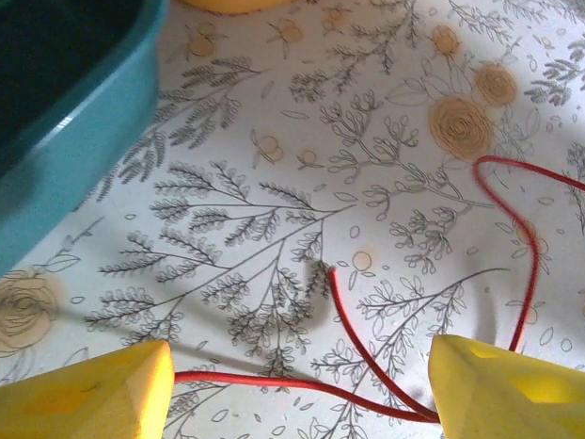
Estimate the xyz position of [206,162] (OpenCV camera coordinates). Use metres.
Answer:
(-0.039, -0.026, 0.165)

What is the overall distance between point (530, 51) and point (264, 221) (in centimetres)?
20.1

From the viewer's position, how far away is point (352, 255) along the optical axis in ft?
0.548

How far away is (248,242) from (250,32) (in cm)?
11.0

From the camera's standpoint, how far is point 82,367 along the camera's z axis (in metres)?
0.077

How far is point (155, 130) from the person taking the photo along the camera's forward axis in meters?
0.165

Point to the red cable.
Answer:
(366, 359)

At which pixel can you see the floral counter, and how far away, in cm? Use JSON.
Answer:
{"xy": [271, 184], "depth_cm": 16.9}

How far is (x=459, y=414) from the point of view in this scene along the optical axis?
78 millimetres

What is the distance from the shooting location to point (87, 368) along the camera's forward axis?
0.076 m

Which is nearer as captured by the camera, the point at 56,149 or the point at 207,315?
the point at 56,149

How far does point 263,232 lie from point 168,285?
0.045 meters

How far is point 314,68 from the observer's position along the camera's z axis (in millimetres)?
190

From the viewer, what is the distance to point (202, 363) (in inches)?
5.63

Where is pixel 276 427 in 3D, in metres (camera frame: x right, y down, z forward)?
(-0.006, 0.081, 0.142)

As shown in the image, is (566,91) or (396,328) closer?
(396,328)

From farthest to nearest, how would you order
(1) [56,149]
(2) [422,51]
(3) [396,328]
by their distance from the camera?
1. (2) [422,51]
2. (3) [396,328]
3. (1) [56,149]

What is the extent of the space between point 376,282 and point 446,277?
0.117ft

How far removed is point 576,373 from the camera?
69 mm
